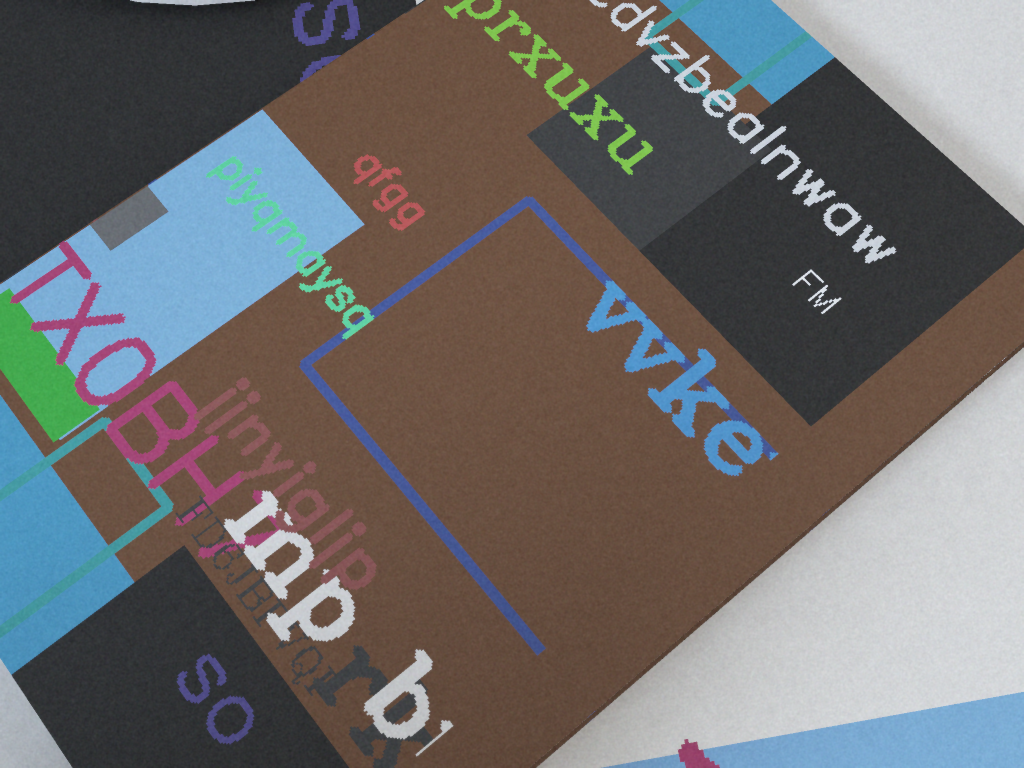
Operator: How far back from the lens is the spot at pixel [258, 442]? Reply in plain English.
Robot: About 219 mm from the camera.
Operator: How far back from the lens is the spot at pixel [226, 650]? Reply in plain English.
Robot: About 206 mm from the camera.
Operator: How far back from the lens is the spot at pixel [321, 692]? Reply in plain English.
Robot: About 203 mm from the camera.
